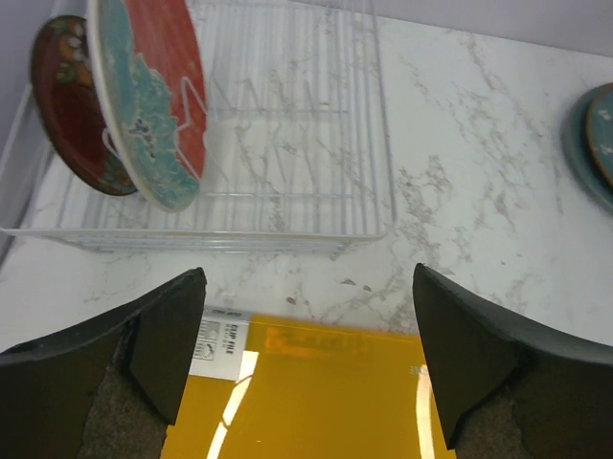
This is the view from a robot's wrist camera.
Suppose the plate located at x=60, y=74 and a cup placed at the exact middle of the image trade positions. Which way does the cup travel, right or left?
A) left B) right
A) left
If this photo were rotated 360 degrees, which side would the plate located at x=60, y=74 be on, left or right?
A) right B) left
B) left
